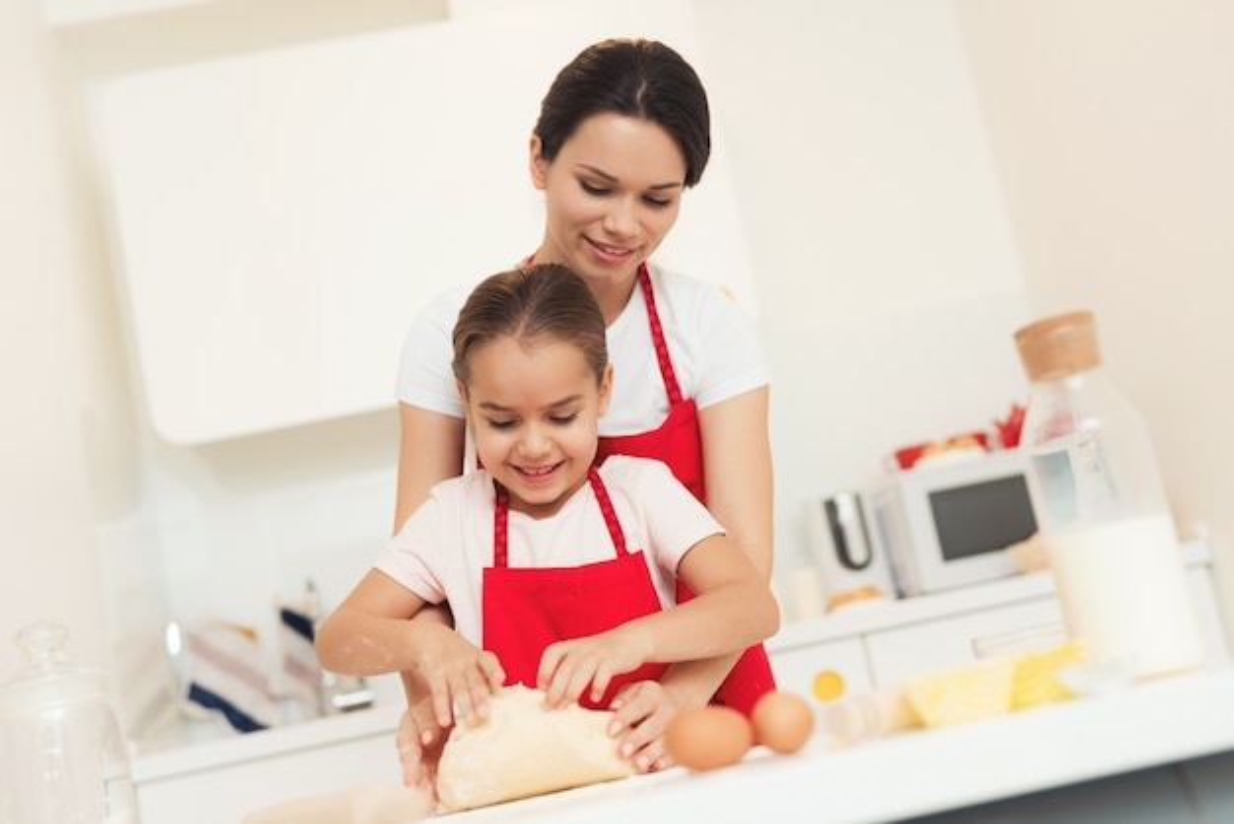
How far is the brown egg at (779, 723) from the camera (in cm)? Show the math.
Opposite edges: (751, 722), (815, 722)
True size ~ 3.1 cm
Size in pixels = 815 - 751 = 64 px
Focal length ~ 1410 px
Distance from the camera = focal length * true size / size in pixels = 1410 * 3.1 / 64 = 68.3 cm
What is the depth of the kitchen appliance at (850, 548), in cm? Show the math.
Opposite edges: (850, 490), (881, 596)
True size ~ 20.5 cm
Size in pixels = sqrt((881 - 850)**2 + (596 - 490)**2) = 110 px
Distance from the camera = focal length * true size / size in pixels = 1410 * 20.5 / 110 = 262.8 cm
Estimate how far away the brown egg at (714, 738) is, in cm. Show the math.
Opposite edges: (665, 738), (753, 738)
True size ~ 4.3 cm
Size in pixels = 753 - 665 = 88 px
Distance from the camera = focal length * true size / size in pixels = 1410 * 4.3 / 88 = 68.9 cm
